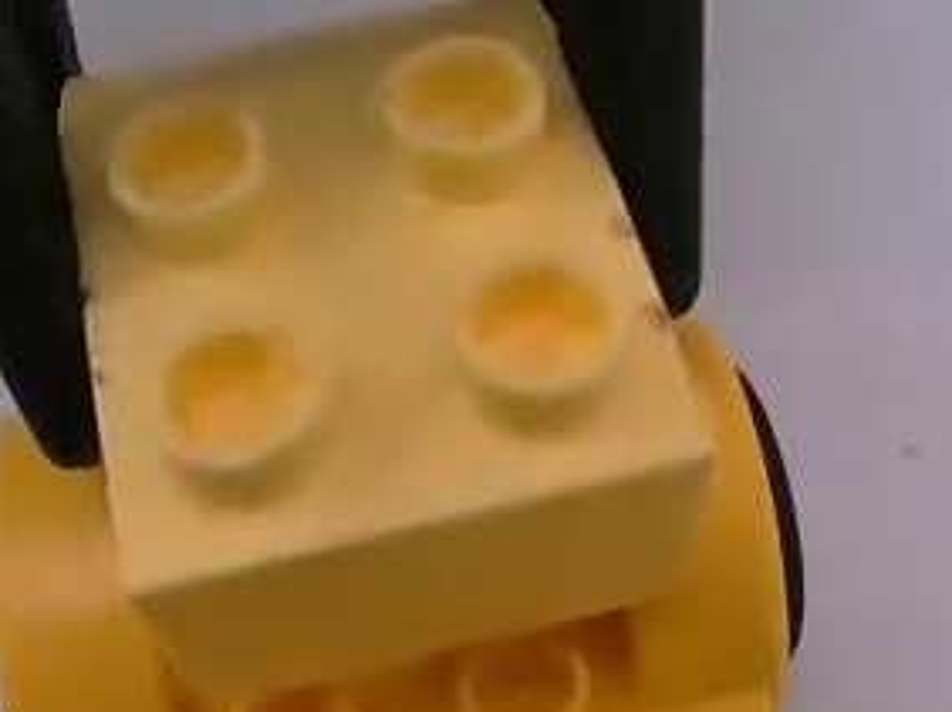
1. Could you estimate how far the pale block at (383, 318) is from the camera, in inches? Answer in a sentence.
The distance from the camera to the pale block at (383, 318) is 3.0 in.
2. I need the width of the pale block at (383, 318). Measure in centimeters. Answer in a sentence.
In reality, the pale block at (383, 318) is 3.2 cm wide.
